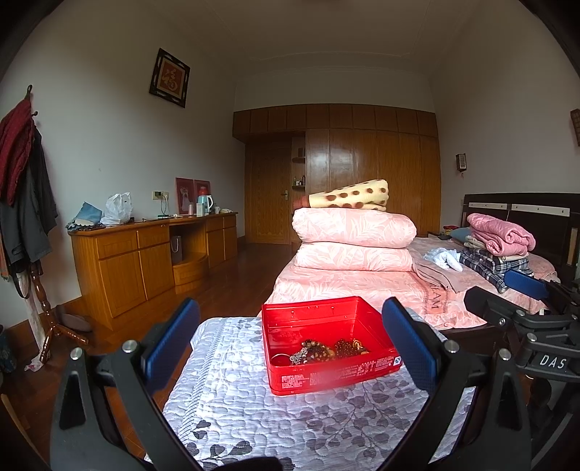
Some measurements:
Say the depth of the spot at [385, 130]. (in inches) 124.3 inches from the camera.
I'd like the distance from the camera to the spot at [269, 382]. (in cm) I'd say 31.0 centimetres.
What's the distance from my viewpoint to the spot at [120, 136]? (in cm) 145.0 centimetres, roughly.
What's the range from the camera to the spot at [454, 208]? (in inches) Somewhere near 105.6 inches.
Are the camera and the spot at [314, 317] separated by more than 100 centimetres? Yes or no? no
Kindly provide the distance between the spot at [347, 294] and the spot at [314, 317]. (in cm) Straight line: 42.8 centimetres.
